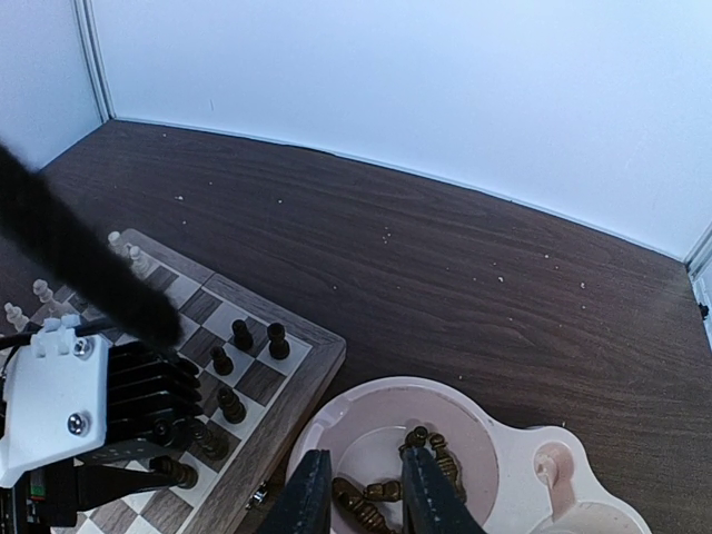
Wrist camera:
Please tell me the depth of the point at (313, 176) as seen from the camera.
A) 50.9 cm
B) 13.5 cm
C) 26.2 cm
A

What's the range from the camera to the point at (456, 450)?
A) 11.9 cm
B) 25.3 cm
B

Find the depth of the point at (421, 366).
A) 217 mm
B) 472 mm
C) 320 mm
C

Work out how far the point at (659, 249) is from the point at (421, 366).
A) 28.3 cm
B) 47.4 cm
B

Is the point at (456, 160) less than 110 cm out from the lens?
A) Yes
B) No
A

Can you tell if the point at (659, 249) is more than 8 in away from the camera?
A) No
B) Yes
B

